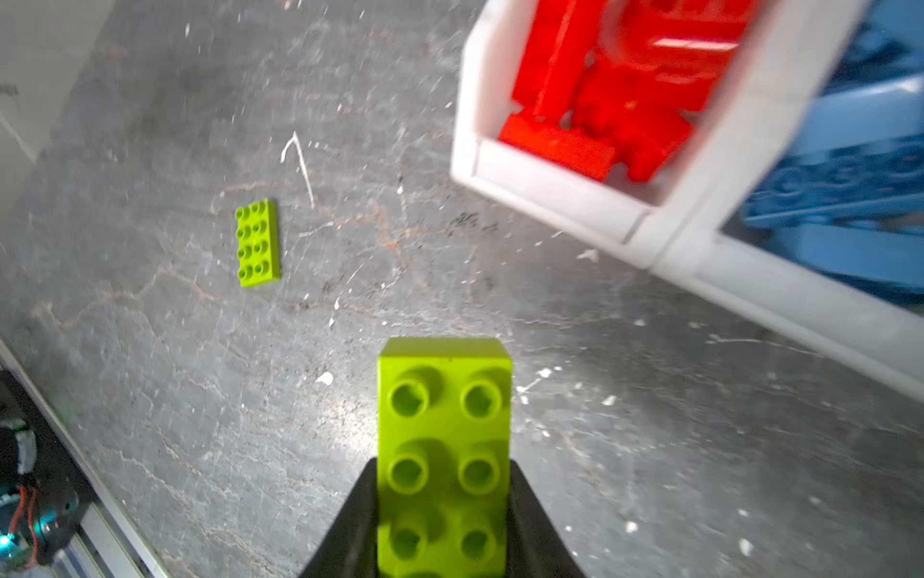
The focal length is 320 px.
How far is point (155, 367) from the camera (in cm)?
28.9
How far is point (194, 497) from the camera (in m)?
0.258
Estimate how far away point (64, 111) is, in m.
0.390
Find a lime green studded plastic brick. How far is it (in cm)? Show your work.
Pixel: (444, 380)
Opposite edges: (378, 457), (508, 458)
Apparent size = √((508 - 378)² + (458 - 457)²) = 130 px
True size ≈ 3.1 cm
Distance = focal length · true size / apparent size = 320 · 3.1 / 130 = 7.6 cm
